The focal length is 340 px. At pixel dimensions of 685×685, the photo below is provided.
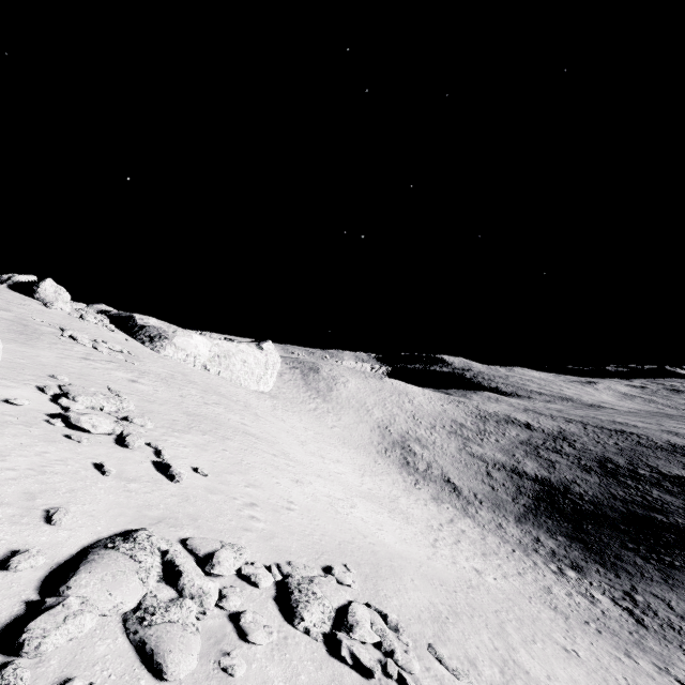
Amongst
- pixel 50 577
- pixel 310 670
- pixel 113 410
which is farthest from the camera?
pixel 113 410

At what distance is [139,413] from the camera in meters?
17.1

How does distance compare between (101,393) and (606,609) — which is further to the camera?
(606,609)

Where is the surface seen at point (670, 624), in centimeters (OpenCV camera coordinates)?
(2204, 1895, 2302)

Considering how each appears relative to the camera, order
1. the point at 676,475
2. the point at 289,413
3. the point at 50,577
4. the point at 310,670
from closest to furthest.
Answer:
1. the point at 50,577
2. the point at 310,670
3. the point at 289,413
4. the point at 676,475

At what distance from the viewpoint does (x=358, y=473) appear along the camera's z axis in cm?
3697

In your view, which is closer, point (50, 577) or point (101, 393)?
point (50, 577)

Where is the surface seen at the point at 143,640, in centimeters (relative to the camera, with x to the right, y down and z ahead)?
(-351, 526, 605)

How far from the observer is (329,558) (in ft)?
44.3

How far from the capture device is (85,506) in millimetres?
8922

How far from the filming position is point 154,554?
26.2 ft

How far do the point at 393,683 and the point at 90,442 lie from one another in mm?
11762

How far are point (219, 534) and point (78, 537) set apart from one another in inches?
163

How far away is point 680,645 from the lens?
20531mm

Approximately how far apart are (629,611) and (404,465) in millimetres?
27278

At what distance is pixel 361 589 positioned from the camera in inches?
492

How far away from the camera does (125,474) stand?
1145cm

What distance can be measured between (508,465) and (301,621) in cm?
5491

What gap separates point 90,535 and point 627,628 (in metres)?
30.9

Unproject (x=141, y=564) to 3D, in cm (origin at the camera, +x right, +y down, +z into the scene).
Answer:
(-438, 485, 747)

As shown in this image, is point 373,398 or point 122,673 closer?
point 122,673

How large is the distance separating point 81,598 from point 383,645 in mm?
7640

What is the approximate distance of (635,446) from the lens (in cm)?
6544
